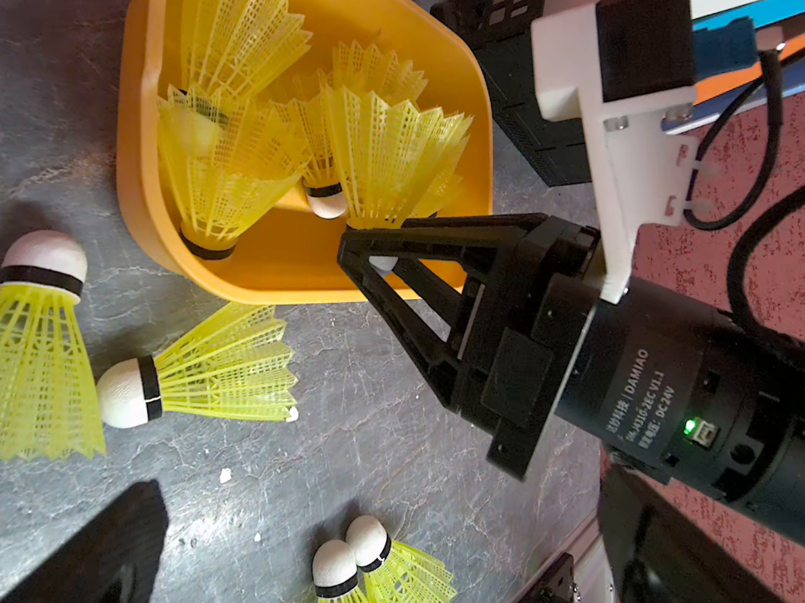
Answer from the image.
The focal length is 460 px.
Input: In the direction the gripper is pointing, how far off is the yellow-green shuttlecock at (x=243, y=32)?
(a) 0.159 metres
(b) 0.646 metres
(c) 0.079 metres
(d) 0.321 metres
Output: (a)
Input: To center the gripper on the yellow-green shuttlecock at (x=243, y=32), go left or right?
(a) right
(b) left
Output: (b)
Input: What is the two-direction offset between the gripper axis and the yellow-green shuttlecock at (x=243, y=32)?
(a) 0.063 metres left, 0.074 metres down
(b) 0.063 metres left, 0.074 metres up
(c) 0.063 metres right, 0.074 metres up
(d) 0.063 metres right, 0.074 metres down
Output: (b)
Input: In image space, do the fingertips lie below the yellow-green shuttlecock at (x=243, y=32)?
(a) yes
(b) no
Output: (a)
